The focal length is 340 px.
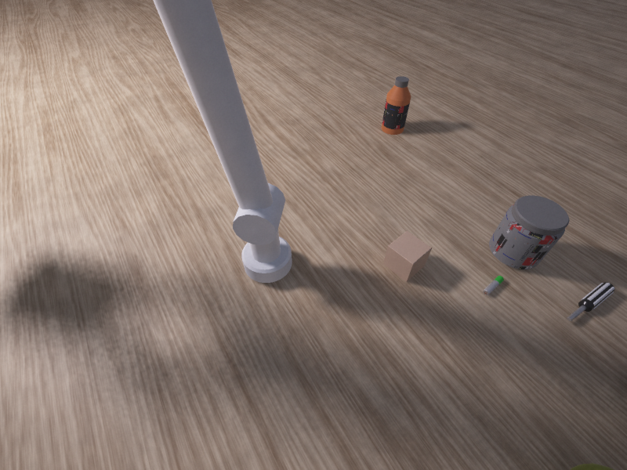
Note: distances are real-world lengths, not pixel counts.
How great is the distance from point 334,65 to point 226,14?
0.71 meters

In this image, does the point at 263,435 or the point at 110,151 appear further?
the point at 110,151

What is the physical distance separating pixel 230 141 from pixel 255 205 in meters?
0.10

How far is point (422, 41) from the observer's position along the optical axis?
1.27 metres

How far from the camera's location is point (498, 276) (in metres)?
0.55

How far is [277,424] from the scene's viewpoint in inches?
16.19

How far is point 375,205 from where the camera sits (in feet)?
2.20

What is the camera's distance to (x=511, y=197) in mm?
690

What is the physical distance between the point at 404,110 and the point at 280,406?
0.69 metres

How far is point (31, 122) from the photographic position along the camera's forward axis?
2.873ft

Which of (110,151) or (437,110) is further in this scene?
(437,110)

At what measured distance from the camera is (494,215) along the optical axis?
25.72 inches

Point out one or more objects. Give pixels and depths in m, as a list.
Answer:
- screwdriver [593,299]: 0.509 m
- battery [493,285]: 0.534 m
- jar [528,232]: 0.511 m
- bottle [396,106]: 0.789 m

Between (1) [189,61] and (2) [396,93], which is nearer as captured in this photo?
(1) [189,61]

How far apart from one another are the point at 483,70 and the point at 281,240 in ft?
3.21

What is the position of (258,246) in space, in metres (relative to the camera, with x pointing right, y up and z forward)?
(-0.083, -0.017, 0.502)

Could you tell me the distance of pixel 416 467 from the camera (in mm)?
383

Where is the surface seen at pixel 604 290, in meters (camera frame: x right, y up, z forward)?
(0.451, -0.086, 0.520)
